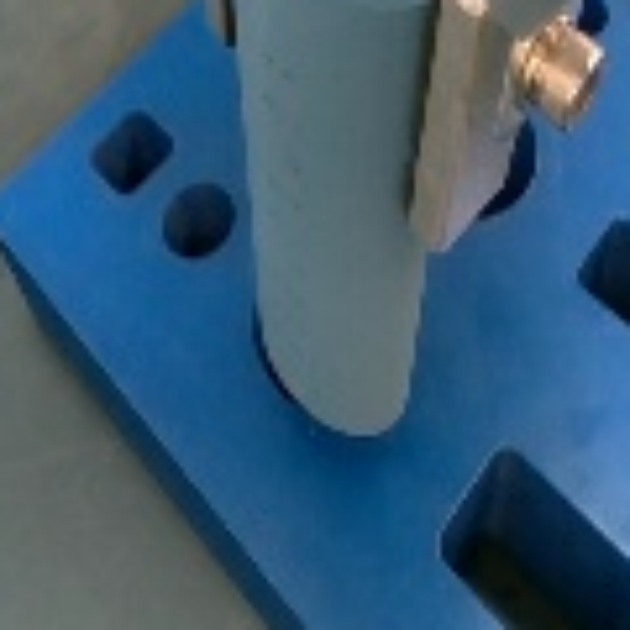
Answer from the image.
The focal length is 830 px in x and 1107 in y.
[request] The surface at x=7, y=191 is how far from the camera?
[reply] 25.9 centimeters
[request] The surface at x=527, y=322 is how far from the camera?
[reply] 22.2 centimeters
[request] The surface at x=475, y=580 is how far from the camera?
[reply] 24.1 centimeters
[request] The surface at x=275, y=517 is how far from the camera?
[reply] 20.5 centimeters
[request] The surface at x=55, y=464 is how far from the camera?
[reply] 27.3 centimeters
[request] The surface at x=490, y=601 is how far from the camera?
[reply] 23.9 centimeters
